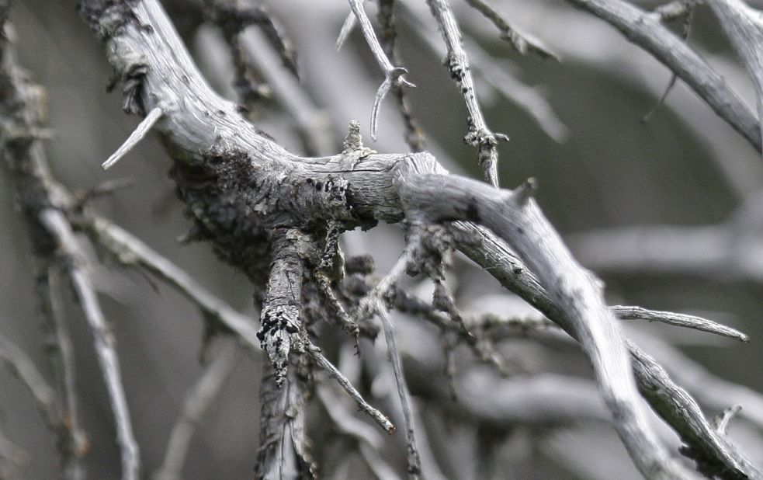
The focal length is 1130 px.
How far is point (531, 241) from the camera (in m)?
0.328
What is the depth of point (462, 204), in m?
0.343
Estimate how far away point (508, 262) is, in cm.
36.8
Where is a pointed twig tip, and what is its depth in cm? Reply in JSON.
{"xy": [134, 137], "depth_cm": 39.7}
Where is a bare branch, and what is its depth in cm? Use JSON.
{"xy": [64, 375], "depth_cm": 57.8}
